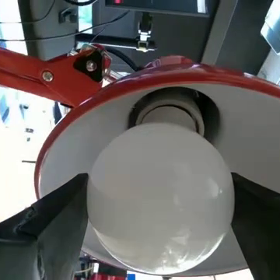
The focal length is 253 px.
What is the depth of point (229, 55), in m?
3.28
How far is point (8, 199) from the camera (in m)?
1.13
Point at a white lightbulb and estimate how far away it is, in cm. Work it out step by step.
Location: (157, 187)
Opposite edges: (87, 198), (233, 198)
Apparent span = 233 - 87 = 146 px
Actual span: about 5.3 cm
Distance = focal length * actual span / apparent span = 253 * 5.3 / 146 = 9.2 cm
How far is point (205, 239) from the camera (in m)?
0.09
